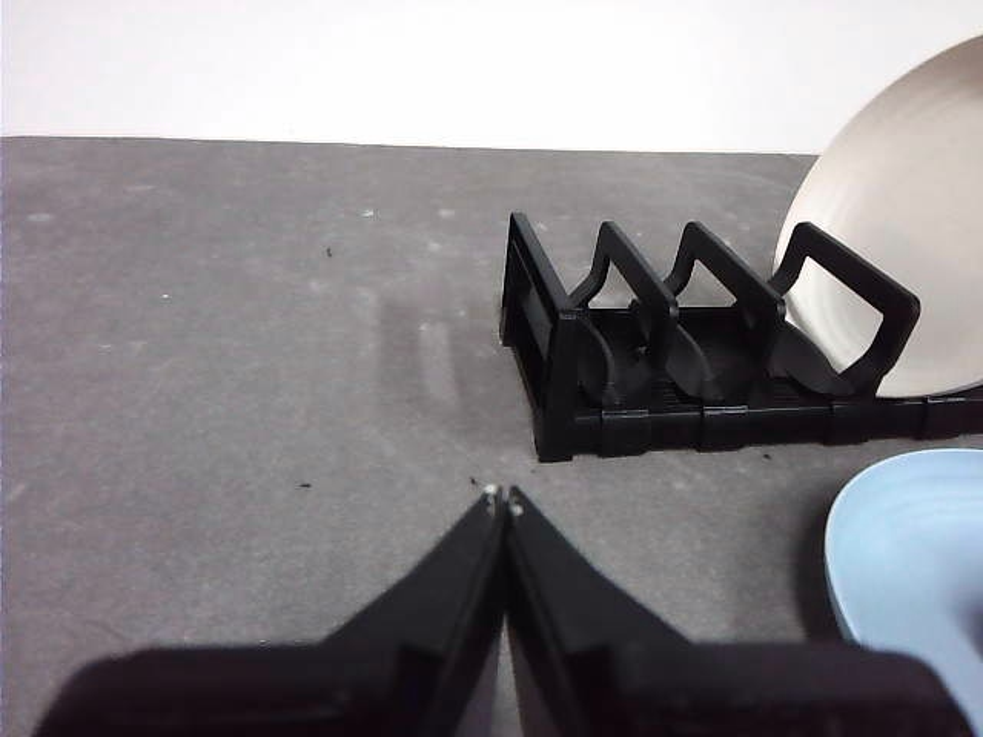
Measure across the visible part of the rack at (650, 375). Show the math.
Actual size ≈ 20.7 cm
Opposite edges: (501, 337), (908, 337)
Apparent size = 908 - 501 = 407 px
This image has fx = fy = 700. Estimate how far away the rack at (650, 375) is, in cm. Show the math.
Depth = focal length · actual size / apparent size = 700 · 20.7 / 407 = 35.6 cm
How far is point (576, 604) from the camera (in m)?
0.087
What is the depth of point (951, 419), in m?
0.358
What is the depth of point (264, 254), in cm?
48.7
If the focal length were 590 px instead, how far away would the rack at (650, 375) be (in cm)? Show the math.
Depth = focal length · actual size / apparent size = 590 · 20.7 / 407 = 30.0 cm
